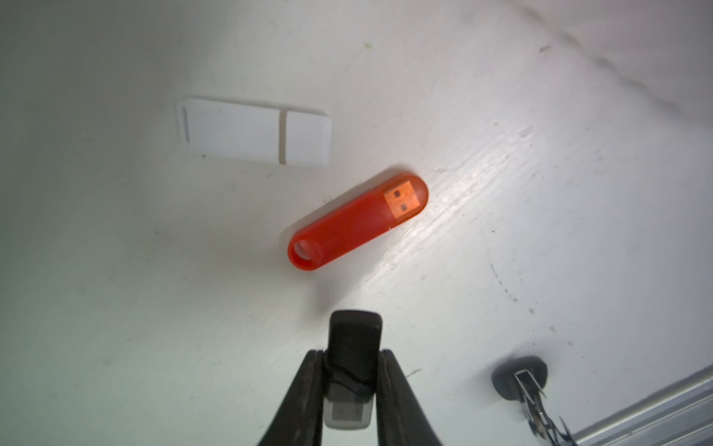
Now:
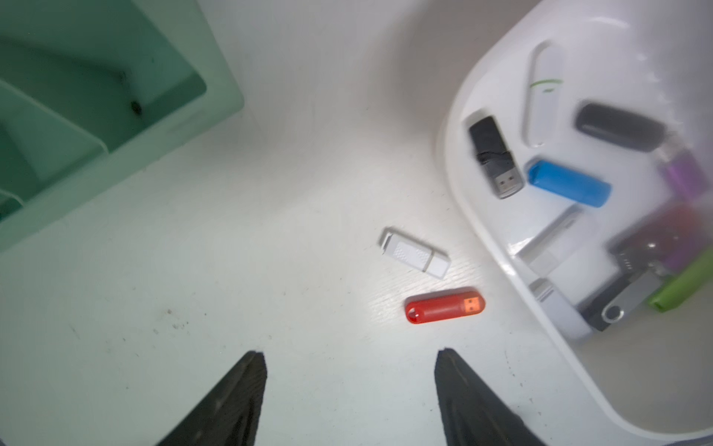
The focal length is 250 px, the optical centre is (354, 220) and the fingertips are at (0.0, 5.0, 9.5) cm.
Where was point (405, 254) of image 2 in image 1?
[230, 134]
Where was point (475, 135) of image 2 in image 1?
out of view
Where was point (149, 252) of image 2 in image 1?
out of view
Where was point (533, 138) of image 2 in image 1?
out of view
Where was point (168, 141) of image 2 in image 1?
out of view
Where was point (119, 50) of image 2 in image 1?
out of view
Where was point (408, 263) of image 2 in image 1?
[244, 152]
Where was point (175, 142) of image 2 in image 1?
out of view
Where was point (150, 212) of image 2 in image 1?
out of view
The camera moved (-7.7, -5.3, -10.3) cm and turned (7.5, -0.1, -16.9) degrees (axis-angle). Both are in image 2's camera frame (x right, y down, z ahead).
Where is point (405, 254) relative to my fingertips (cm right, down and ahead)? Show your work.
In image 1: (230, 134)
Lens distortion: small
Without the rotation = (230, 134) rotated by (-7.5, 0.1, 16.9) degrees = (260, 138)
Shift in x = 260 − 405 = -145 px
Pixels from centre = 260 − 354 = -94 px
Depth = (focal length × move right − pixels from centre × move ahead) ÷ shift = (250 × (-7.7) − (-94) × (-10.3)) ÷ (-145) = (-1925 − 968.2) ÷ (-145) = -2893.2 ÷ (-145) = 20.0 cm
Right of the camera = (x − centre x) × depth ÷ focal length = (405 − 354) × 20.0 ÷ 250 = 4.1 cm
Down from the camera = (y − centre y) × depth ÷ focal length = (254 − 220) × 20.0 ÷ 250 = 2.7 cm
From the fingertips = (right, down, depth) − fingertips = (4.1, 2.7, 20.0) − (0.0, 5.0, 9.5) = (4.1, -2.3, 10.5) cm
Is that point where the fingertips would close? no
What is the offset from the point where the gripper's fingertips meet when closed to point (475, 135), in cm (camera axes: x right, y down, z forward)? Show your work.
In image 1: out of view, so can't triangulate
Estimated depth ≈ 17.5 cm
Right of the camera ≈ 8.5 cm
Down from the camera ≈ -5.6 cm
From the fingertips = (right, down, depth) − fingertips = (8.5, -5.6, 17.5) − (0.0, 5.0, 9.5) = (8.5, -10.6, 8.0) cm
Is that point where the fingertips would close? no
